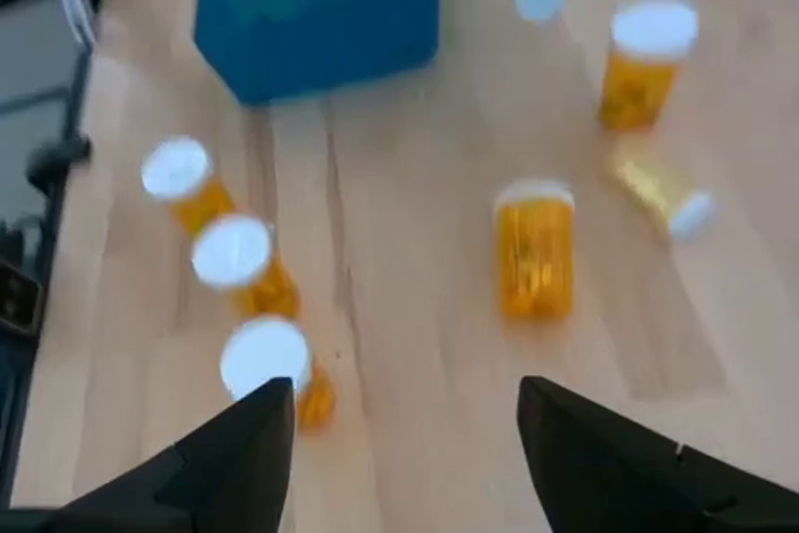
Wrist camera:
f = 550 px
Question: How much should the claw move across and up or down to aim at the pale round cap at (654, 25) (cm)?
Answer: right: 15.8 cm; up: 9.6 cm

Question: How much does the wrist need to advance for the fingertips to be even with the white cap at (267, 354) (cm)?
Answer: roughly 14.5 cm

Question: teleop check: sideways distance from claw to the white cap at (267, 354) (cm)?
Answer: left: 5.3 cm

